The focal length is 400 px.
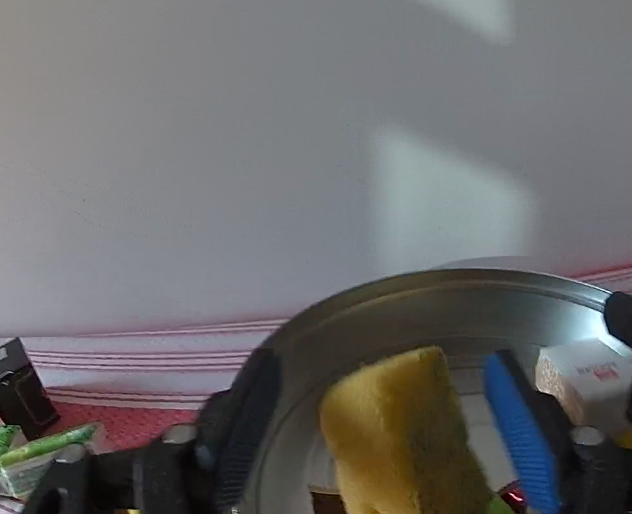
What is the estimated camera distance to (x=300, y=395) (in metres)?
0.234

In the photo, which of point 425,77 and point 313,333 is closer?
point 313,333

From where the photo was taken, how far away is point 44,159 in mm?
303

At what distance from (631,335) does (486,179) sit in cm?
24.0

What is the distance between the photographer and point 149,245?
0.340 metres

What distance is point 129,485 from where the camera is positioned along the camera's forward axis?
6.9 cm

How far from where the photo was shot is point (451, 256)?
362mm

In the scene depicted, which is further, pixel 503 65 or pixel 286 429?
pixel 503 65

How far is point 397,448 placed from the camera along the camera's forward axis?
0.094 metres

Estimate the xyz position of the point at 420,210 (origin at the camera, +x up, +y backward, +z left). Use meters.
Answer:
(0.041, -0.343, -0.092)

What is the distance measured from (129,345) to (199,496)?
12.39 inches

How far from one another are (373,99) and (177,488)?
304mm

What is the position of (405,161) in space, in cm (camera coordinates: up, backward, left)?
(8.1, -32.6, -7.4)

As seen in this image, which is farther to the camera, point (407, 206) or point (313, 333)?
point (407, 206)

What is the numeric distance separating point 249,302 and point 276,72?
0.665 ft

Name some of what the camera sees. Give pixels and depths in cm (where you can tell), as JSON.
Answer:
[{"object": "black box", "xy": [16, 389]}, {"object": "round metal tin", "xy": [442, 299], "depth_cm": 28.3}, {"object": "yellow sponge", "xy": [409, 460]}]

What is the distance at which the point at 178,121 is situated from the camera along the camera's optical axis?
0.302m

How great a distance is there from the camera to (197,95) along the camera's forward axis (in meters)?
0.295
